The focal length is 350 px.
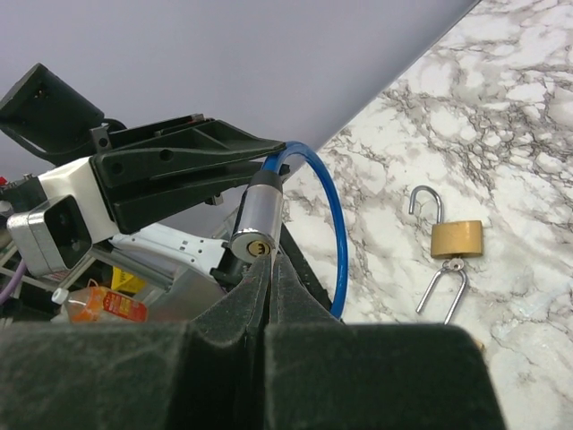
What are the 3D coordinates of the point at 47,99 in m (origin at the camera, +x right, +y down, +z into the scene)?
(-0.186, -0.090, 0.267)

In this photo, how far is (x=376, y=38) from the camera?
0.751 meters

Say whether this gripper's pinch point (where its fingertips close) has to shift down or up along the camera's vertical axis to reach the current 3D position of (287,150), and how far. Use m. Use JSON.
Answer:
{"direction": "up", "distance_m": 0.066}

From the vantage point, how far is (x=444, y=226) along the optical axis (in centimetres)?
50.3

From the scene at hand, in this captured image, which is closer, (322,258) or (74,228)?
(74,228)

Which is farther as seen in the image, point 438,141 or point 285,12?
point 285,12

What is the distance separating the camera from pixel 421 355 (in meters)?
0.032

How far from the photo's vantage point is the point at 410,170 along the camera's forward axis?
61.4 centimetres

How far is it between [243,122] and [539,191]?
0.539 metres

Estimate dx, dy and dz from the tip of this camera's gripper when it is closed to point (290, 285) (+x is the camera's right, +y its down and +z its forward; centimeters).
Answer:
(0.7, 0.1, -4.3)

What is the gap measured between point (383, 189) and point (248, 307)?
0.573m

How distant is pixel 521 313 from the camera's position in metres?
0.409

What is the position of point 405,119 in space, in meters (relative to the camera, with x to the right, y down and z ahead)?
(0.227, -0.190, 0.685)

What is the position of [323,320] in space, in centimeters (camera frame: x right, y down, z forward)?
(0.8, 2.3, 8.0)

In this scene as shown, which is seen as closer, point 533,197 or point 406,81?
point 533,197

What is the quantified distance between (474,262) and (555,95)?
0.958 feet

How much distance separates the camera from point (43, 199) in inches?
8.73

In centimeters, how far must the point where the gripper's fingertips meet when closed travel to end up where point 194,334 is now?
11.1

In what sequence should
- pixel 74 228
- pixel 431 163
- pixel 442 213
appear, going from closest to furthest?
pixel 74 228 → pixel 442 213 → pixel 431 163

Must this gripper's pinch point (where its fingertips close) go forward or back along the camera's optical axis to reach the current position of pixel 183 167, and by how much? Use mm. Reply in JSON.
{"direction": "forward", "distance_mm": 93}

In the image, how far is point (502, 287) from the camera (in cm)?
43.5

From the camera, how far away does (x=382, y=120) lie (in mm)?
721

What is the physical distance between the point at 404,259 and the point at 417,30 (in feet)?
1.807

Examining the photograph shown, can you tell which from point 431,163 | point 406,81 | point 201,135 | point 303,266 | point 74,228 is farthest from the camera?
point 406,81

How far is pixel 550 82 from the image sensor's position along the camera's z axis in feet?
1.768

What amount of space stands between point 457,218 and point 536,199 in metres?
0.100

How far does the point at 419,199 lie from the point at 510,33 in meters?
0.369
